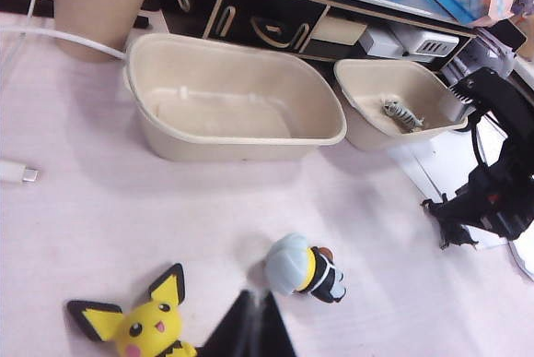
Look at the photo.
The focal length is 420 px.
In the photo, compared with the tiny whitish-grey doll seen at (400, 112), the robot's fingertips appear lower.
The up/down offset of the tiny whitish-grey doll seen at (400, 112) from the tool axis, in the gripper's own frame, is 13.9 centimeters down.
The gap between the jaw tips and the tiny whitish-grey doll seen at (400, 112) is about 43.5 centimeters.
